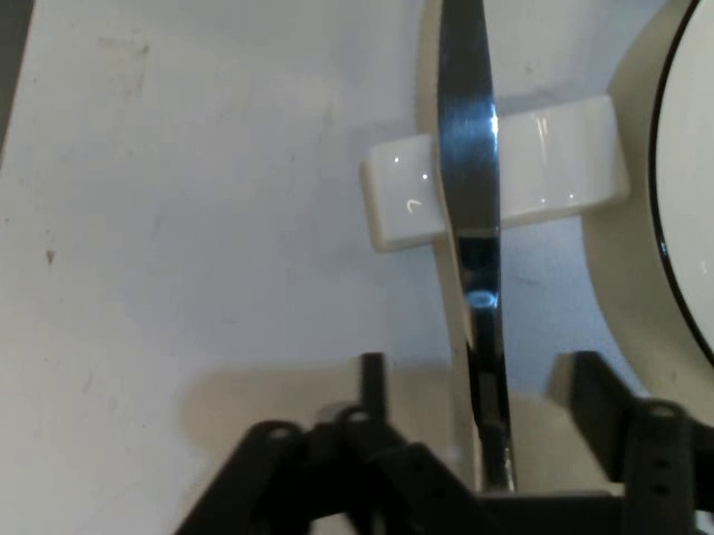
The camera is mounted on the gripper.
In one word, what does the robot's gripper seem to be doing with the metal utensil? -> Grasping
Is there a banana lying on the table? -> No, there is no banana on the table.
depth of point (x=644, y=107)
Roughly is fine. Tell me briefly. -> Close to 20 centimeters.
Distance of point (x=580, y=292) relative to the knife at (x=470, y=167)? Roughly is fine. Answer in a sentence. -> It's about 5 centimeters.
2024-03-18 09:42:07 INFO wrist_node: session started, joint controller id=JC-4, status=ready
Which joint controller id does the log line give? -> The joint controller id is JC-4.
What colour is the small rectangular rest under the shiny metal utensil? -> The rest is white.
